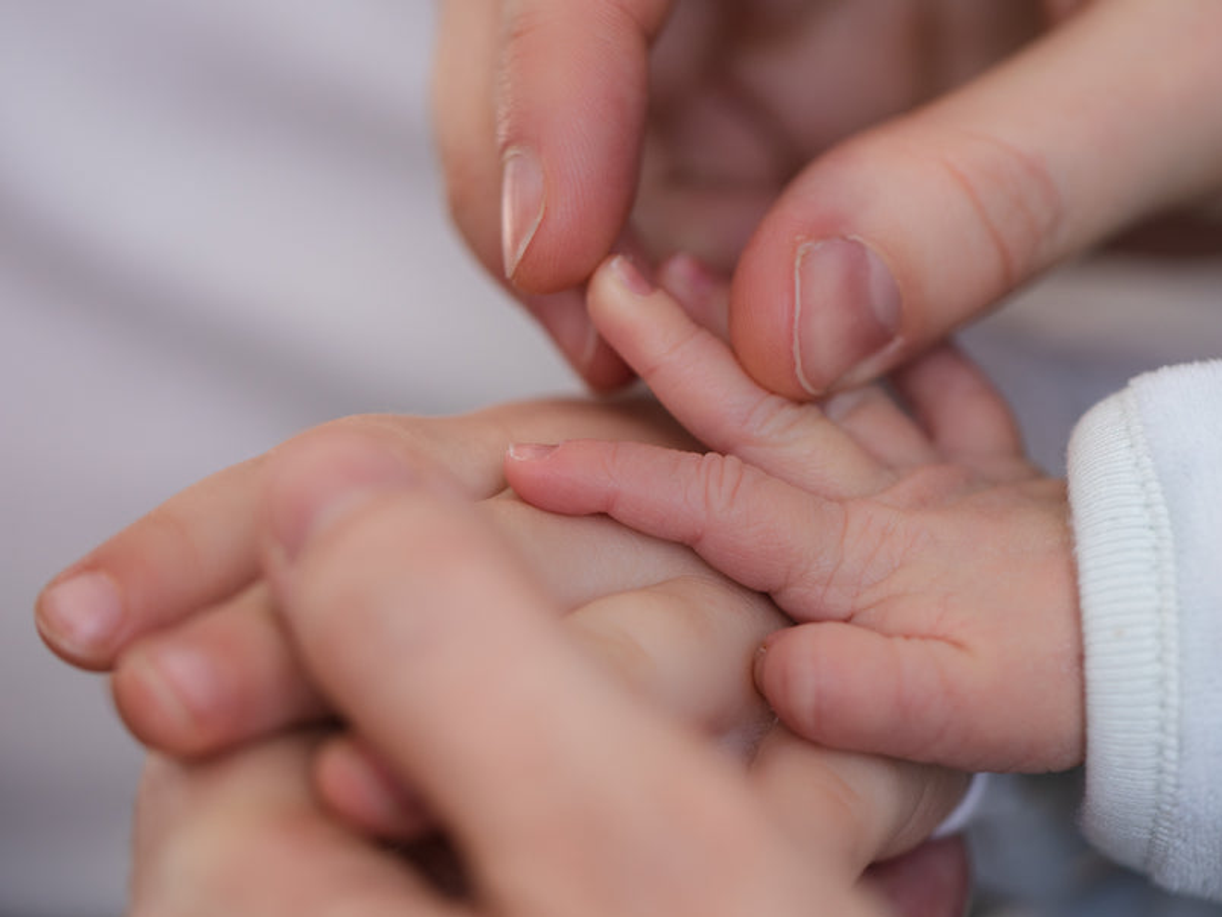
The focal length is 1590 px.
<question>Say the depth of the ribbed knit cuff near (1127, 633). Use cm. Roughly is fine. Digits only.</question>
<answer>16</answer>
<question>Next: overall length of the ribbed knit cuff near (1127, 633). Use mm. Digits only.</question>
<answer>47</answer>
